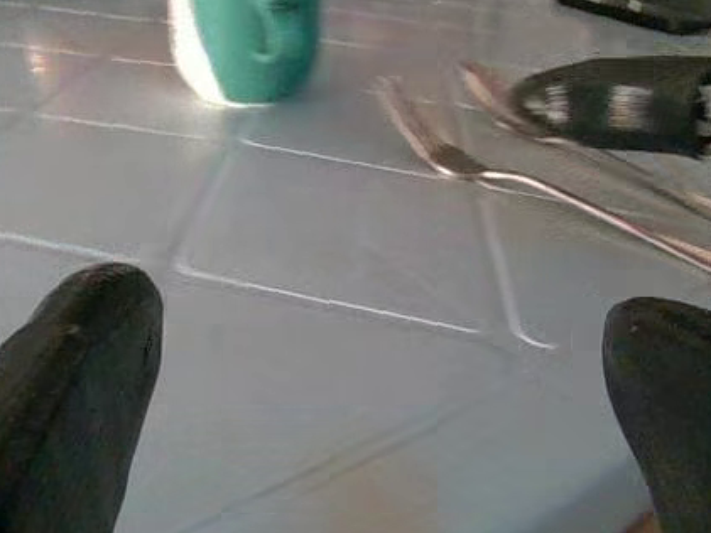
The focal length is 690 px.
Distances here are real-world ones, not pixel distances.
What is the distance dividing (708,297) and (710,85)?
70mm

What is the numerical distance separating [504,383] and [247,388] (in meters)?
0.069

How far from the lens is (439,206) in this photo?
0.272 meters

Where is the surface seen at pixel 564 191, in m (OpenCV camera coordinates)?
(0.088, -0.032, 0.287)

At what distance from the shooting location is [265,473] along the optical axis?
6.02 inches

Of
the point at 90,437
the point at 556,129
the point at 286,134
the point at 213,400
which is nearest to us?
the point at 90,437

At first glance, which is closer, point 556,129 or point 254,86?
point 556,129

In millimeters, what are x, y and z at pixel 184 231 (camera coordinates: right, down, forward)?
(-60, -12, 241)

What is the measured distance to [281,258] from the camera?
0.754 ft

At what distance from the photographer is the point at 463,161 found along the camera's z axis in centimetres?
30.9

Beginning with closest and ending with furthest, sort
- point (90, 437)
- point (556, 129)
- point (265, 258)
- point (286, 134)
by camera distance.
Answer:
1. point (90, 437)
2. point (265, 258)
3. point (556, 129)
4. point (286, 134)

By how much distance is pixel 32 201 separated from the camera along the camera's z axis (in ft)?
0.829

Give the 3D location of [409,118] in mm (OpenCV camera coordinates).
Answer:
(28, -77, 354)

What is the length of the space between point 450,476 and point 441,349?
0.046 meters

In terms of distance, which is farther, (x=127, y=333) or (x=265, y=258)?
(x=265, y=258)

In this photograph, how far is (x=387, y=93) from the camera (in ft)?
1.269

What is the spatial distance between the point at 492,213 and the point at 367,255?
0.063m

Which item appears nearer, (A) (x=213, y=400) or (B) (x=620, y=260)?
(A) (x=213, y=400)

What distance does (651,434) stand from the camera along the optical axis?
8.8 cm

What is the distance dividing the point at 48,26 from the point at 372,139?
287 millimetres

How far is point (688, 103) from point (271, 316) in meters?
0.154

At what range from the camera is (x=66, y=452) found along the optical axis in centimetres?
6.6

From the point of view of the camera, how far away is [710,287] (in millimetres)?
237
